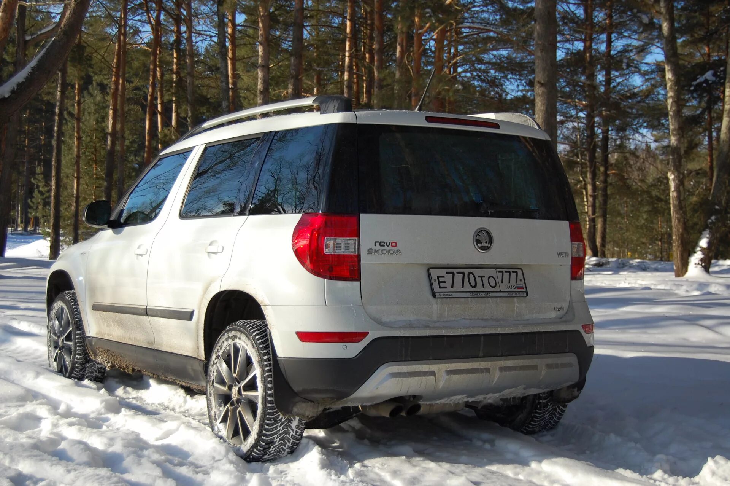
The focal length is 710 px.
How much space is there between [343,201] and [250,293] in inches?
27.5

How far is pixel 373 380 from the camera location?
335 centimetres

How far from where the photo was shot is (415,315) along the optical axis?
3.48 meters

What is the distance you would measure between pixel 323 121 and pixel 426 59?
792 inches

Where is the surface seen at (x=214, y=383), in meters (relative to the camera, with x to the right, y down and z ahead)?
(-0.85, 0.79, 4.00)

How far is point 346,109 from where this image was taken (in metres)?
3.66

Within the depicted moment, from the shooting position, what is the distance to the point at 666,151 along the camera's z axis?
92.2 ft

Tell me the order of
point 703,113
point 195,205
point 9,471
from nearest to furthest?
point 9,471 → point 195,205 → point 703,113

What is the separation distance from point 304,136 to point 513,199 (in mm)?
1183

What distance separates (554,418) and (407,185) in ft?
5.96

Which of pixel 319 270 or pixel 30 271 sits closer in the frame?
pixel 319 270

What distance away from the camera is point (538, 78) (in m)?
11.1

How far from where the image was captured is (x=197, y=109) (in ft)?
86.2

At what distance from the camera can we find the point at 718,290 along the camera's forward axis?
1350 centimetres

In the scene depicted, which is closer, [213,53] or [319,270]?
[319,270]

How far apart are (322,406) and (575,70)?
25265 mm

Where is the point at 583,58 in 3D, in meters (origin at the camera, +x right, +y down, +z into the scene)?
(8.25, -6.99, 26.88)

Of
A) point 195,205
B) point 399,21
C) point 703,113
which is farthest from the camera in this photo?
point 703,113

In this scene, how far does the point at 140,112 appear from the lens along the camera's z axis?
3512 cm

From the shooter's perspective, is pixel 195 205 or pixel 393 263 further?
pixel 195 205

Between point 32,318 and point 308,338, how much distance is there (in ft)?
21.2

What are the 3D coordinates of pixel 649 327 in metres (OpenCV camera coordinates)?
(3.21, 0.95, 8.02)

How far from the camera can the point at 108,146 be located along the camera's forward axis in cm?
2594
